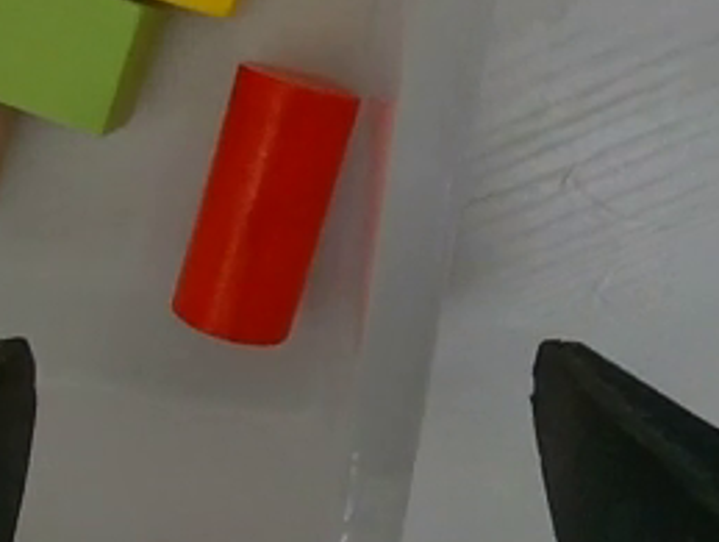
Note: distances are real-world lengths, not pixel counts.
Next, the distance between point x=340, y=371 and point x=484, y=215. 1.8 inches
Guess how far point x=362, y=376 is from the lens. 9.2 inches
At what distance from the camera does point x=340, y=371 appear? 9.1 inches
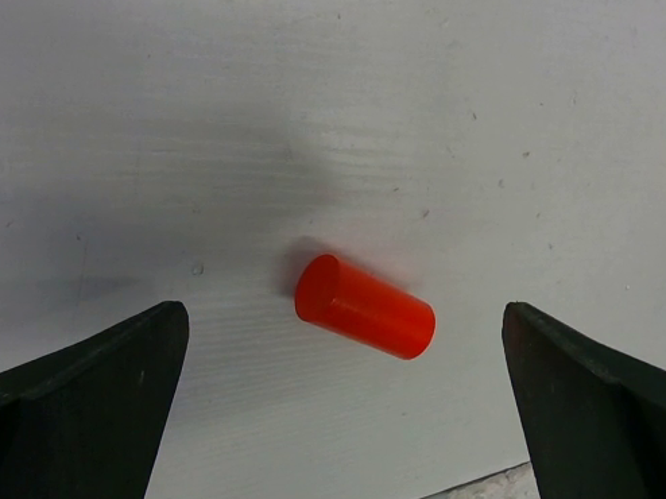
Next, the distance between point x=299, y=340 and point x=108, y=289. 2.7 inches
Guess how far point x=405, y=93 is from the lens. 6.8 inches
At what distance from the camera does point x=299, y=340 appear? 7.8 inches
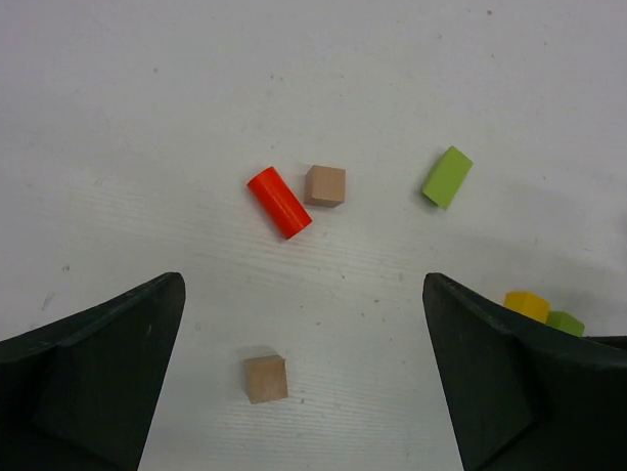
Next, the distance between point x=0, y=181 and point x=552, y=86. 19.0 inches
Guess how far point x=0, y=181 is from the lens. 10.0 inches
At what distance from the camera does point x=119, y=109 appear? 11.1 inches
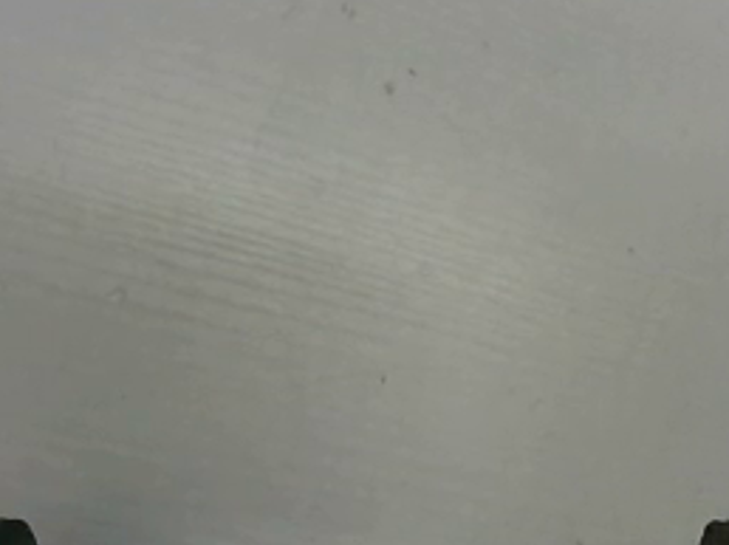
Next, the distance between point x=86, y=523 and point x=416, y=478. 2.8 inches
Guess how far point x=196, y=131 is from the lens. 8.9 inches
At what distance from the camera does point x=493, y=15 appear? 9.8 inches
